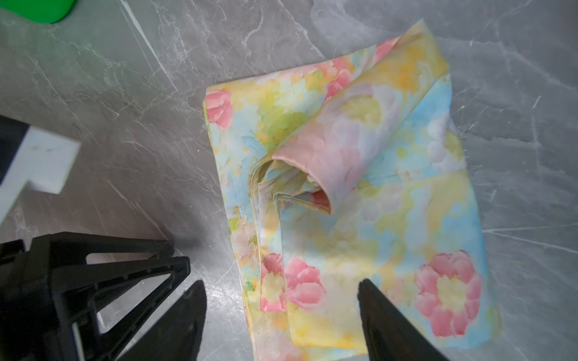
Please say if the cloth near (x=354, y=205) is on the left or right of the tool. right
Tool tip moves 1.2 in along its heading. Still short of the cloth near (x=354, y=205) afterwards? (Y/N) Y.
